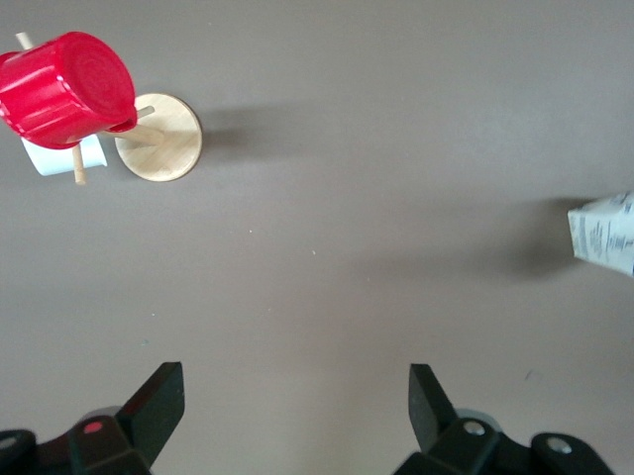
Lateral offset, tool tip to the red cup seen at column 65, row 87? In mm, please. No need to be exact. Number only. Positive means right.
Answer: -161
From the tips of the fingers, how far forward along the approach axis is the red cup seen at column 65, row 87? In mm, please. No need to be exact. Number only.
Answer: 106
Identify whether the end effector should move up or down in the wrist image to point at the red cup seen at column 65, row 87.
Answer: up
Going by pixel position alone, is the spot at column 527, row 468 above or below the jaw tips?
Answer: below
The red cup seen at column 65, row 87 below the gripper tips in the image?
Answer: no
